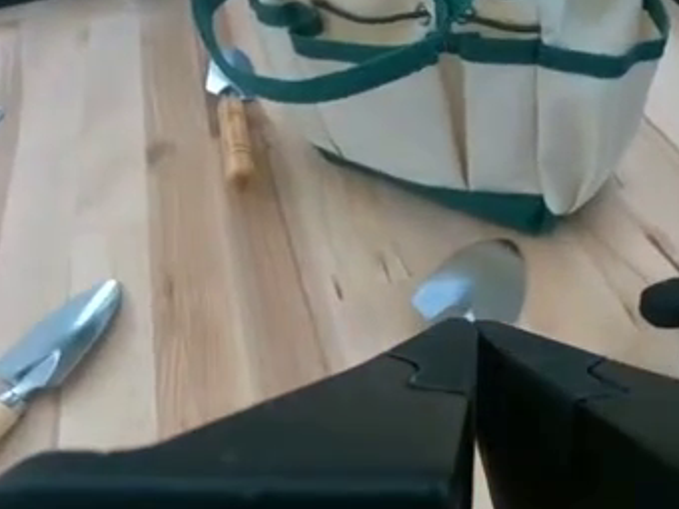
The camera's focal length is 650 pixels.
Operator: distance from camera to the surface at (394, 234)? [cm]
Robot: About 35.5 cm
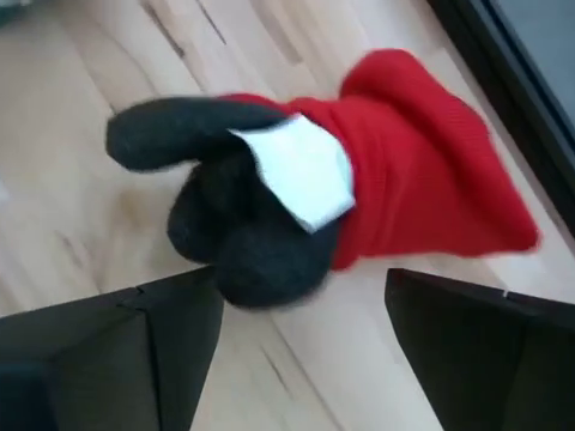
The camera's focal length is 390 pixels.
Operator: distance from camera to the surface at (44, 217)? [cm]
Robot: About 12.8 cm
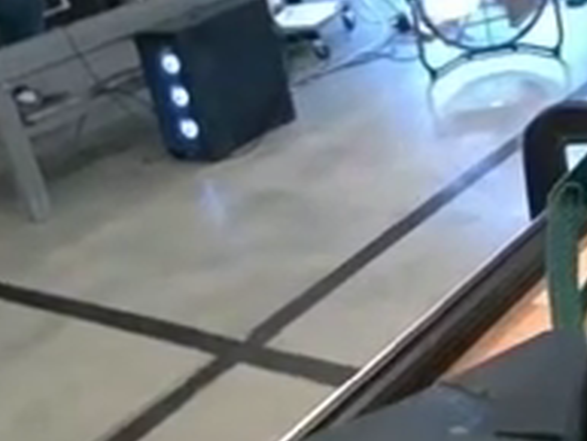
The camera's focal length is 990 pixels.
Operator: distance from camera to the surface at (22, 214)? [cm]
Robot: About 385.9 cm
